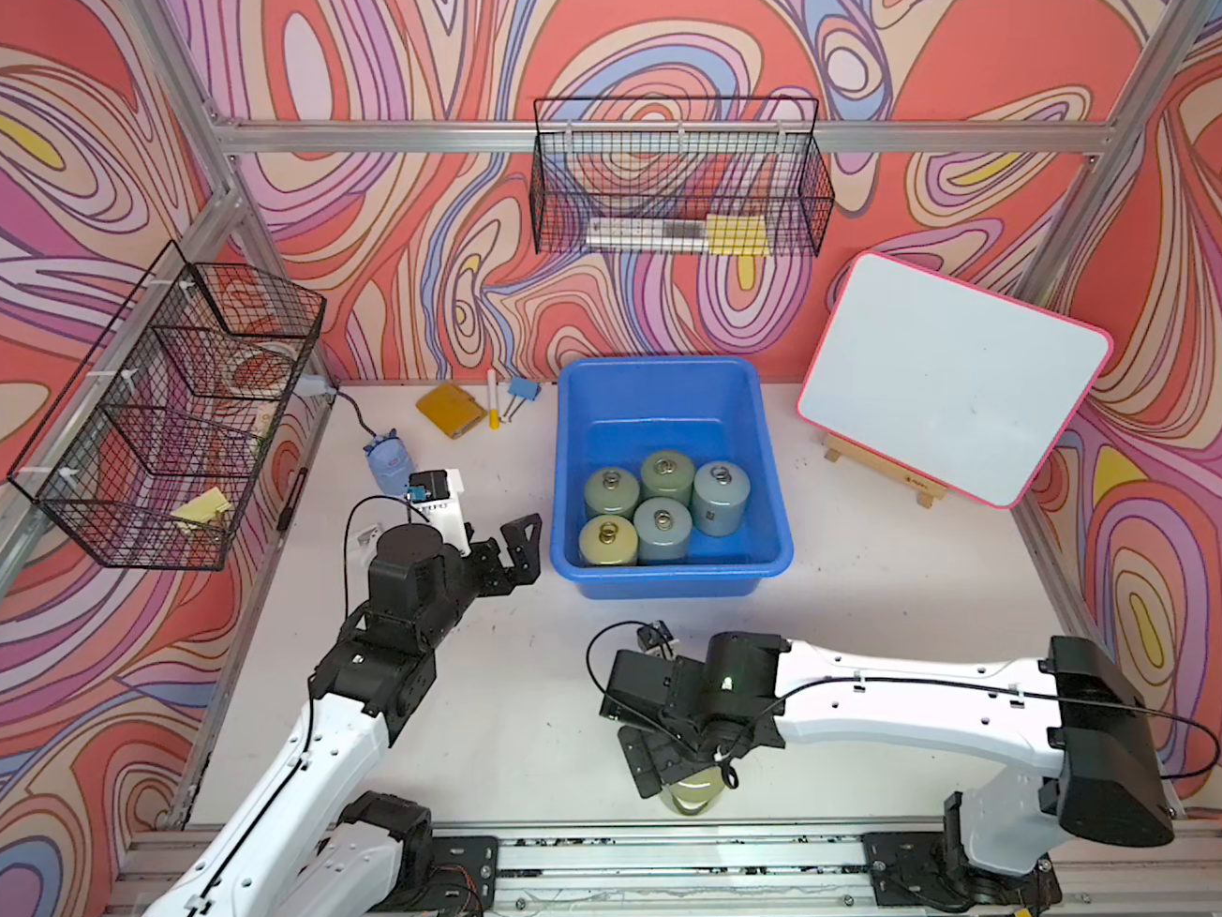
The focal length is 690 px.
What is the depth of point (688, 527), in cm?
93.3
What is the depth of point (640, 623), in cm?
66.1
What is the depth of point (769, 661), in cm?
51.4
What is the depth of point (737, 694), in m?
0.50
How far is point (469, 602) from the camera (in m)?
0.68
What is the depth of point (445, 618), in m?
0.65
